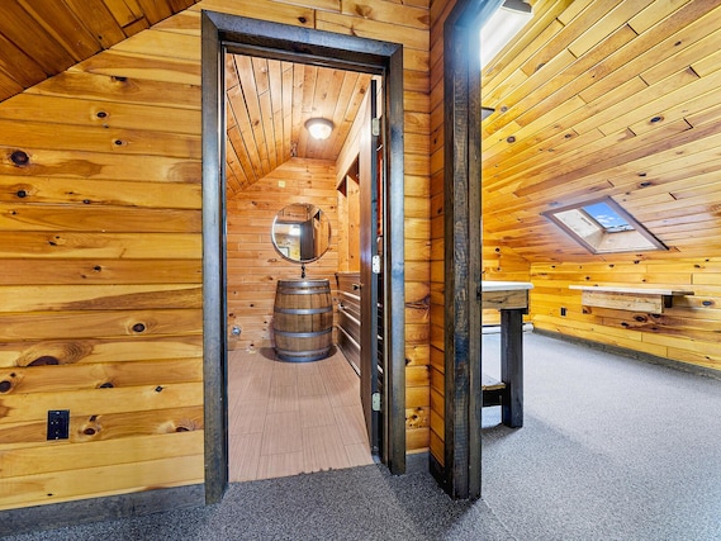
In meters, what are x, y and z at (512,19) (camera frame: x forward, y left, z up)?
(1.46, -0.71, 1.18)

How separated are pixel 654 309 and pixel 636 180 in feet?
4.44

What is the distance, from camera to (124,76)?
1.10 metres

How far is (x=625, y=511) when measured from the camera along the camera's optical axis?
47.9 inches

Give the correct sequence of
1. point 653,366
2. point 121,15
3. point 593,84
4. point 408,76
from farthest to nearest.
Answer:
point 653,366
point 593,84
point 408,76
point 121,15

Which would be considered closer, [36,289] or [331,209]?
[36,289]

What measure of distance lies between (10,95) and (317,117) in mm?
1906

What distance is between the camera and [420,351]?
4.70 ft

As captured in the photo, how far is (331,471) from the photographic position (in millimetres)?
1380

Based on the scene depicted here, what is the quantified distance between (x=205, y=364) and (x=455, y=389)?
998 mm

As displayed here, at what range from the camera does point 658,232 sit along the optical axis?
281 cm

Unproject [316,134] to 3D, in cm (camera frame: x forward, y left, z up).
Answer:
(273, 42, 124)

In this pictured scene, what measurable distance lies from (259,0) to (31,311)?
4.85ft

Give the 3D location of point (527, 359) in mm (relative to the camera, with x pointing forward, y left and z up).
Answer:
(3237, -1717, -923)

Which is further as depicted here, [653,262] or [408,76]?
[653,262]

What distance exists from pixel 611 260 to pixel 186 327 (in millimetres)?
4198

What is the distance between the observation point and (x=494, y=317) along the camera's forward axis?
15.0ft

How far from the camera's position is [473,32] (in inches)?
48.9

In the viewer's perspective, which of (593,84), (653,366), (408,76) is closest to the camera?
(408,76)

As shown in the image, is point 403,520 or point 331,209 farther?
point 331,209

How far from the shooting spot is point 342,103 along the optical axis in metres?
2.35

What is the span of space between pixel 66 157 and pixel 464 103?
1.52 metres

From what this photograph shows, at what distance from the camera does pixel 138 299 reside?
1.11 metres
